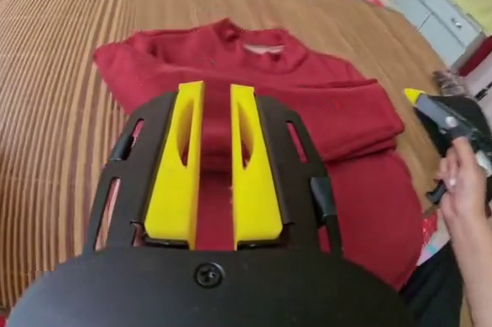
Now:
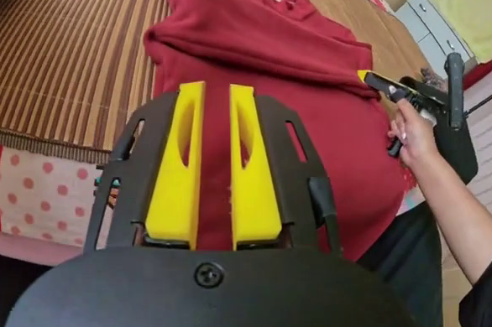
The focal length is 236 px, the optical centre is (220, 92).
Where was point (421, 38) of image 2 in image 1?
[424, 22]
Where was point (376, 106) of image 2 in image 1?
[394, 155]
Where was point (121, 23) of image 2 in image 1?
[69, 171]
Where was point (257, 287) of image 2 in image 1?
on the gripper
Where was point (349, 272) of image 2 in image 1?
on the gripper
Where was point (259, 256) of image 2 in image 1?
on the gripper
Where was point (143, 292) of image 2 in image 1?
on the gripper
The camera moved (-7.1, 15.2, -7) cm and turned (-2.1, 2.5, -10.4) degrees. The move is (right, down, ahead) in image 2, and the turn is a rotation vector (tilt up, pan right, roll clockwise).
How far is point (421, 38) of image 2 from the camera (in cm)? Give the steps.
In image 1: (424, 22)
Lens distortion: too large to triangulate
Depth by eye ≈ 199.3 cm
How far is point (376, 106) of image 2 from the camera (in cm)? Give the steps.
In image 1: (394, 155)
Lens distortion: too large to triangulate
Depth by eye ≈ 50.1 cm
